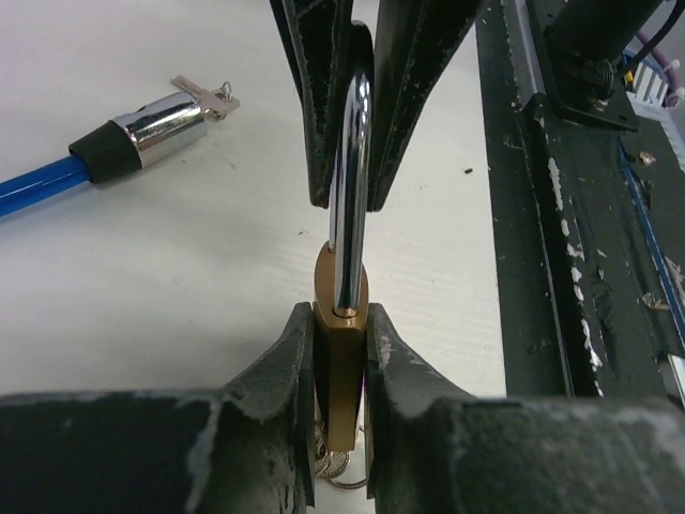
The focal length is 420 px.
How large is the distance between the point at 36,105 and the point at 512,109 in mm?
324

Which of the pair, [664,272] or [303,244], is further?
[664,272]

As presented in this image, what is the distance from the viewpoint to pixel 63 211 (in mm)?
183

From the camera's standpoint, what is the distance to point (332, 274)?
12.0cm

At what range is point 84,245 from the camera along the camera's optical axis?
17.7 centimetres

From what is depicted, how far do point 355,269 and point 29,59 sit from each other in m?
0.244

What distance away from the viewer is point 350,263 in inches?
4.06

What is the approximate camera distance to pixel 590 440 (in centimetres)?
3.2

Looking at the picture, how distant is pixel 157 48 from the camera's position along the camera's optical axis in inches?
10.15

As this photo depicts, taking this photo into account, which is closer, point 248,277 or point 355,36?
point 355,36

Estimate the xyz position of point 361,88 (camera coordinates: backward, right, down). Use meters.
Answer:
(-0.087, 0.003, -0.035)

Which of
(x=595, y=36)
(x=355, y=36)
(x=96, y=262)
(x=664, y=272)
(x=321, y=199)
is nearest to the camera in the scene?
(x=355, y=36)

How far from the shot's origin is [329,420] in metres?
0.117

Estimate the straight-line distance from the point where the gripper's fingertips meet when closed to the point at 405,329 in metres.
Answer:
0.052

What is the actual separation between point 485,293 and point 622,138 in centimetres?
20.4

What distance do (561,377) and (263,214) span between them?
0.566 ft

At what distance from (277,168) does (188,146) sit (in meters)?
0.048

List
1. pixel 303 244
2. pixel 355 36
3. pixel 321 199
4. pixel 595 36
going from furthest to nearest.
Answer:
1. pixel 595 36
2. pixel 303 244
3. pixel 321 199
4. pixel 355 36

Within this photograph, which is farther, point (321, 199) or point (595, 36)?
point (595, 36)

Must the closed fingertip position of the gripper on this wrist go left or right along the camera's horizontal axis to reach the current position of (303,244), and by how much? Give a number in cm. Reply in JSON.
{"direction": "left", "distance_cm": 2.0}

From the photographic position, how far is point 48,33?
0.798ft

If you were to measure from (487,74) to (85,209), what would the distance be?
32.6 cm

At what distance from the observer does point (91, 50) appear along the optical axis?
24.3cm

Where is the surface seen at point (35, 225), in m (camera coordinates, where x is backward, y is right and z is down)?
(-0.177, -0.134, -0.013)

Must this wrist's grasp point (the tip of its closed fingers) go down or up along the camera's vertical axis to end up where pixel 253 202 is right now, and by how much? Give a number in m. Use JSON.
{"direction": "up", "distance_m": 0.046}

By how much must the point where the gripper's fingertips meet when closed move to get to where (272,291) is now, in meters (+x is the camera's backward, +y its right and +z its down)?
(-0.036, -0.031, -0.003)

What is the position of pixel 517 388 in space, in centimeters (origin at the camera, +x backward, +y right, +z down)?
(-20.4, 8.3, 6.5)
